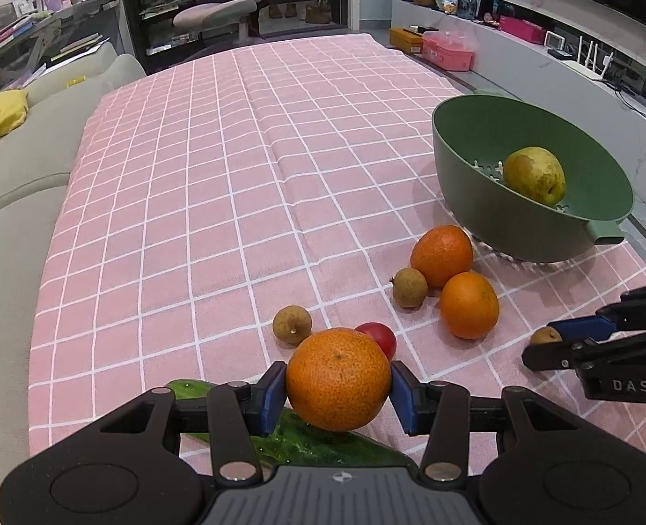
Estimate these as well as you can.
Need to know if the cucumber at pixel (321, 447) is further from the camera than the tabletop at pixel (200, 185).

nope

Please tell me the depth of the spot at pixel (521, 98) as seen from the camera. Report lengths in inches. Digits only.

56.8

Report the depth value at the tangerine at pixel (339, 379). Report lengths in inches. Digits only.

4.8

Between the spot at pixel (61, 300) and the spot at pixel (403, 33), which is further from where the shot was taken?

spot at pixel (403, 33)

